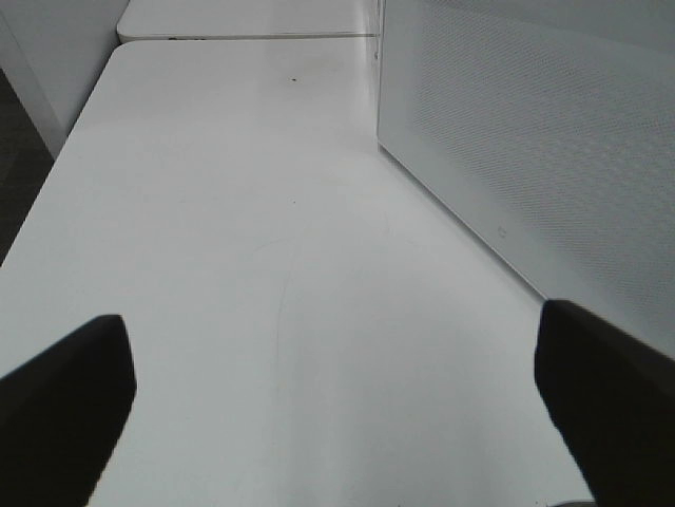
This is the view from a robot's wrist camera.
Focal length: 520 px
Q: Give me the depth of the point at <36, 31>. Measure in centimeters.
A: about 53.0 centimeters
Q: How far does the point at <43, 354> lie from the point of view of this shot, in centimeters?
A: about 9.8 centimeters
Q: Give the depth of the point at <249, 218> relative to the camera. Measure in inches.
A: about 19.4 inches
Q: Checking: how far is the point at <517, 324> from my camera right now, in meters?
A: about 0.411 meters
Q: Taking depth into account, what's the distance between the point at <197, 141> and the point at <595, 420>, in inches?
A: about 20.8 inches
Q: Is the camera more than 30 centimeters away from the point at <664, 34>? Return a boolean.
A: false
